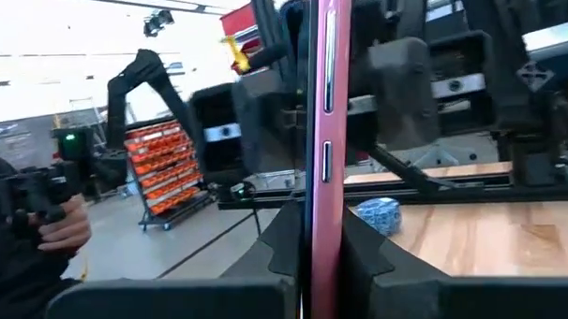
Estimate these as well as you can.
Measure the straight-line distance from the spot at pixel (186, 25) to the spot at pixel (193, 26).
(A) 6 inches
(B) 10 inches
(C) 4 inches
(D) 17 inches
(C)
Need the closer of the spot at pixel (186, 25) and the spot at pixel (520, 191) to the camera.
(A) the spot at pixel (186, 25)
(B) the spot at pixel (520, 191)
(B)
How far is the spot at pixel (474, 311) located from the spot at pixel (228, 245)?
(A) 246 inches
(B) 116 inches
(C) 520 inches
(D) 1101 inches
(B)
